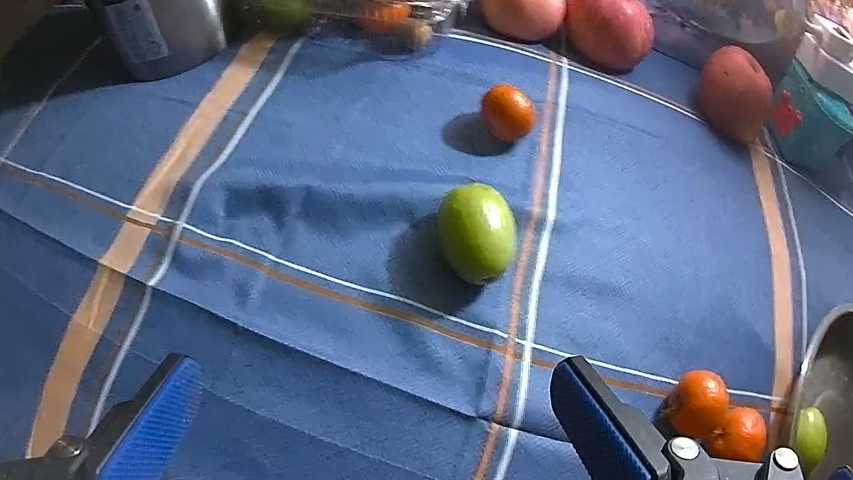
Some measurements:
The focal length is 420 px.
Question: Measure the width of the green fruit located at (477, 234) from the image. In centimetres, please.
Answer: Approximately 3.7 centimetres

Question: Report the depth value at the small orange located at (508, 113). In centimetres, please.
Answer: Approximately 23.6 centimetres

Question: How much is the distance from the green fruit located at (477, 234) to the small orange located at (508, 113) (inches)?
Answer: Approximately 3.6 inches

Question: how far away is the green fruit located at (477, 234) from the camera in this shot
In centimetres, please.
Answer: Approximately 19.0 centimetres

